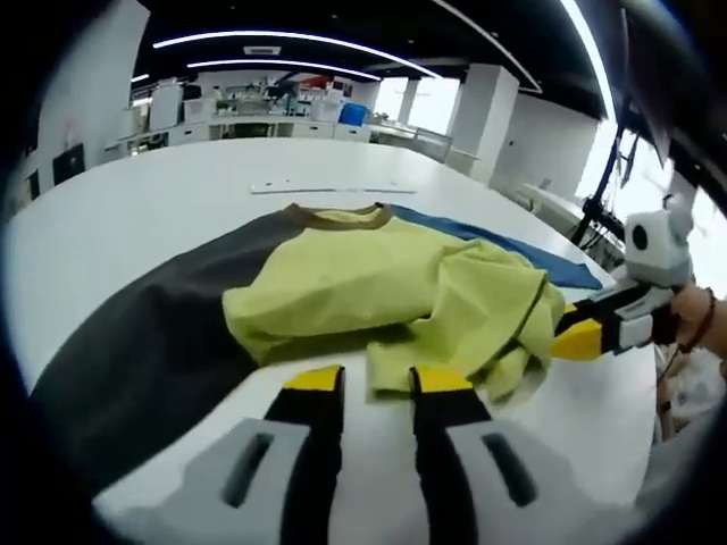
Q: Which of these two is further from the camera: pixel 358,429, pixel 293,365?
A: pixel 293,365
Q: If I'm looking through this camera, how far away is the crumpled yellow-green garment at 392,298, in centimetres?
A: ~14.0 centimetres
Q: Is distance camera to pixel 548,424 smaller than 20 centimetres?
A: yes
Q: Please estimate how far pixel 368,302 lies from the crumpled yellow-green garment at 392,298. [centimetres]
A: ~1.4 centimetres
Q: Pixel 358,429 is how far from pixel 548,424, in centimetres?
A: ~13.6 centimetres
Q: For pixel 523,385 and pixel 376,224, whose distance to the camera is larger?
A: pixel 376,224
